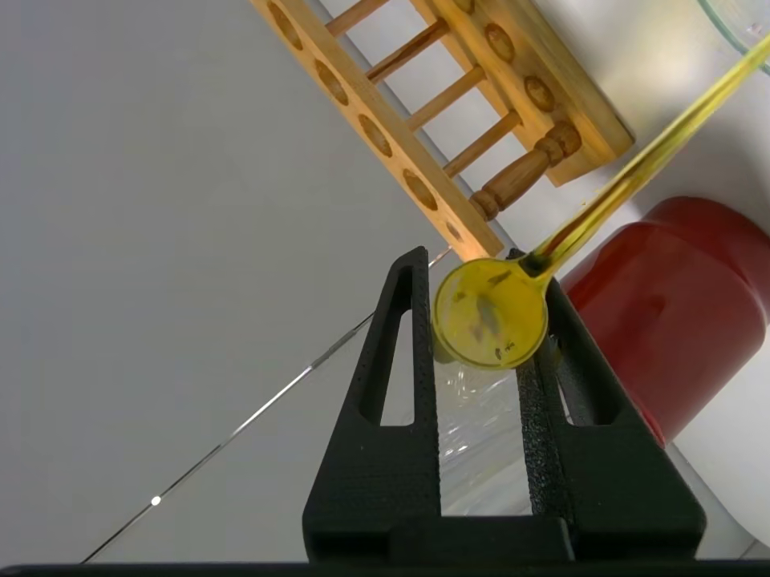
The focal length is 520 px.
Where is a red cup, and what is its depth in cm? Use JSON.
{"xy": [682, 287], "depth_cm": 19.8}
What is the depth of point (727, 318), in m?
0.196
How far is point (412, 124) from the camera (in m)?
0.246
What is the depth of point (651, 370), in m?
0.188
